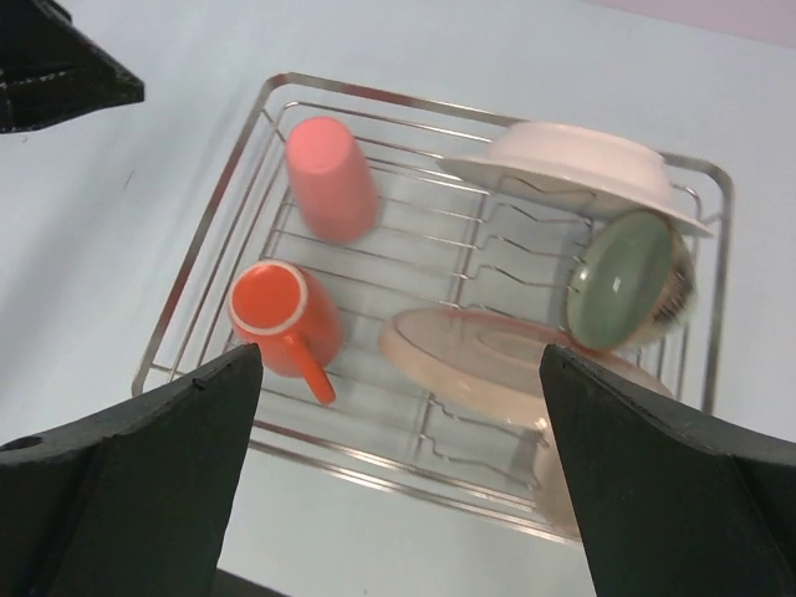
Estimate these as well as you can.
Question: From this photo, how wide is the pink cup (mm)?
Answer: 67 millimetres.

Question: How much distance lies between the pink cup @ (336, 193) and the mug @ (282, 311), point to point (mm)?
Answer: 113 millimetres.

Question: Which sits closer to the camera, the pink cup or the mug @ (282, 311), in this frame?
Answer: The mug.

